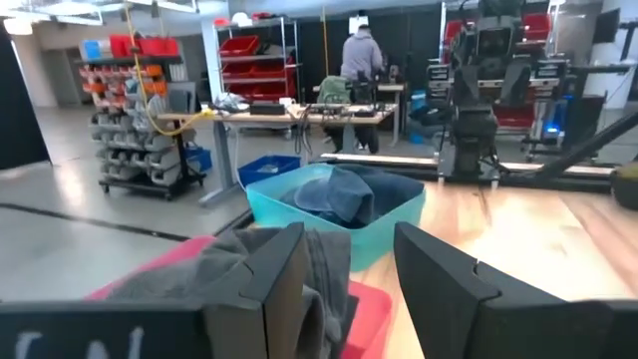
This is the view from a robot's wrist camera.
### With a tolerance of 2 inches, is the gripper pointed at the blue hat @ <338, 194>? Write 1 for yes and 0 for no.
0

### how far forward along the tool axis is the blue hat @ <338, 194> relative to the finger tips
around 12.7 inches

